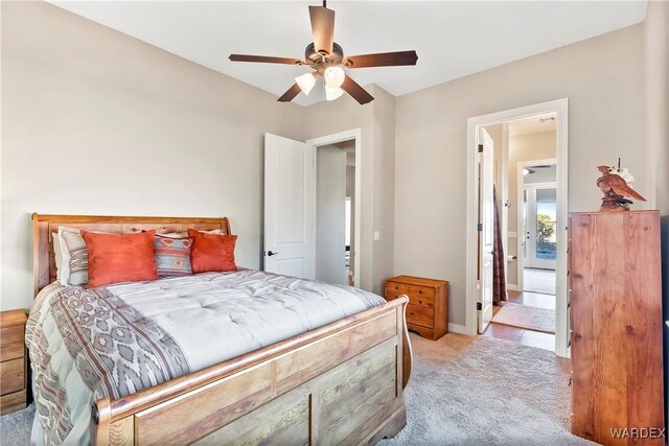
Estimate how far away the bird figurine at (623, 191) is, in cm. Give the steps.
Endpoints: (601, 200), (646, 200)
Real span: about 26.8 cm
Span in the image = 646 - 601 = 45 px
Focal length: about 310 px
Depth = focal length * real span / span in the image = 310 * 26.8 / 45 = 184.6 cm
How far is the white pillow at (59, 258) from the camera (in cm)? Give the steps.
Endpoints: (57, 232), (62, 285)
Real span: about 38.5 cm
Span in the image = sqrt((62 - 57)^2 + (285 - 232)^2) = 53 px
Depth = focal length * real span / span in the image = 310 * 38.5 / 53 = 225.2 cm
